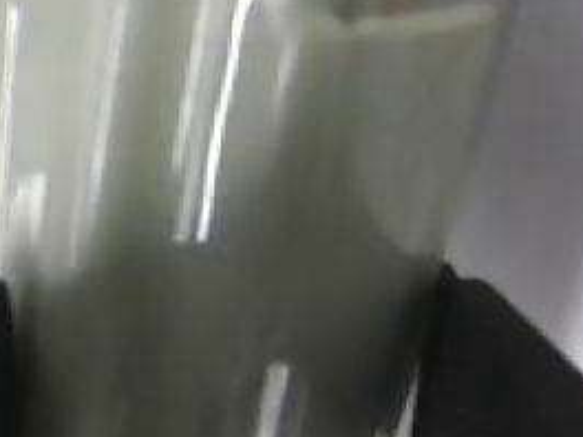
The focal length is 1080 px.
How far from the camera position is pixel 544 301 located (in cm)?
14.3

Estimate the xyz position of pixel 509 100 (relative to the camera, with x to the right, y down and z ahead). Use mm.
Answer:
(28, -15, 140)

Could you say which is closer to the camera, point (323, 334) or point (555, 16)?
point (323, 334)

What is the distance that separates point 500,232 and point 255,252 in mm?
61

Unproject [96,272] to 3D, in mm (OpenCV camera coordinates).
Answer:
(-18, 5, 98)

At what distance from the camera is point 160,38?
0.289 ft

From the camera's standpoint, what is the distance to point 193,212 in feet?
0.303

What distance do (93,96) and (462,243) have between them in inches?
2.81

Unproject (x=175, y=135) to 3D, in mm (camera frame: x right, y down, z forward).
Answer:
(-10, -7, 90)

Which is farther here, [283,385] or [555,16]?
[555,16]

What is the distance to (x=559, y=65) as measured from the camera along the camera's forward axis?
0.133 metres

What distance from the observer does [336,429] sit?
10.7 centimetres

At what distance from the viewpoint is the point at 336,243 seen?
0.095m

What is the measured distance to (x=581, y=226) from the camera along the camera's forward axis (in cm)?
13.6

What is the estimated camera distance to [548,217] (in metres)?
0.140

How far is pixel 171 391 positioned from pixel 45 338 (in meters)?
0.014

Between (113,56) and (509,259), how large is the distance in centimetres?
7.3

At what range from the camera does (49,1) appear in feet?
0.321

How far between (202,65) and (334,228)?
0.060ft
